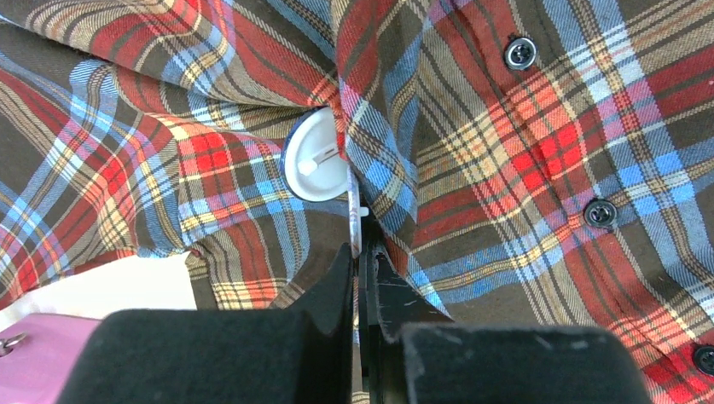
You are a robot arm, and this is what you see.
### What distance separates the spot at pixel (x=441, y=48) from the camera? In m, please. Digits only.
0.150

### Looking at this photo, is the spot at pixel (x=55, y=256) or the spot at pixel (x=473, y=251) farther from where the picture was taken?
spot at pixel (x=55, y=256)

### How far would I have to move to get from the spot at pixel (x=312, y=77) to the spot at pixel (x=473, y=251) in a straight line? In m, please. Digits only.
0.110

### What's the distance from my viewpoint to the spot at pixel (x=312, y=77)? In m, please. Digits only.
0.124

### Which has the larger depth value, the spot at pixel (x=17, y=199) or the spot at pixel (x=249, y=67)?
spot at pixel (x=17, y=199)

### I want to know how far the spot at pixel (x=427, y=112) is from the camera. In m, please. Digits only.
0.158

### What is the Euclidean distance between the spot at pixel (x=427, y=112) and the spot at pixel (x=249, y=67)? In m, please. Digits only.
0.074

